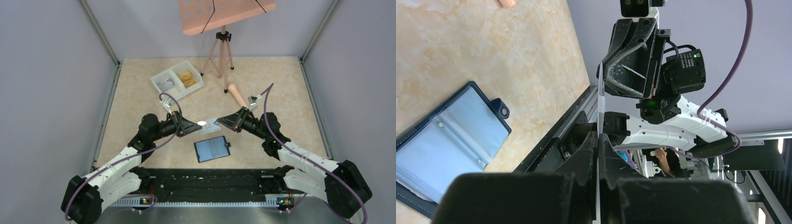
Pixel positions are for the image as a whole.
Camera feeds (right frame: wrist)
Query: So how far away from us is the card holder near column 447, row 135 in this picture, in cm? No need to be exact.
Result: 24 cm
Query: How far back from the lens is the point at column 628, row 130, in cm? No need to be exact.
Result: 51 cm
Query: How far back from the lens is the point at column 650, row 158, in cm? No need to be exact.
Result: 154 cm
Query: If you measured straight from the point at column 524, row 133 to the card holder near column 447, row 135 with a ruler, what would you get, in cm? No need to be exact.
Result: 15 cm
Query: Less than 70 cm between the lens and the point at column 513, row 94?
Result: Yes
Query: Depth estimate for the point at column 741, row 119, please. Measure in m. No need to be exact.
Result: 0.73 m
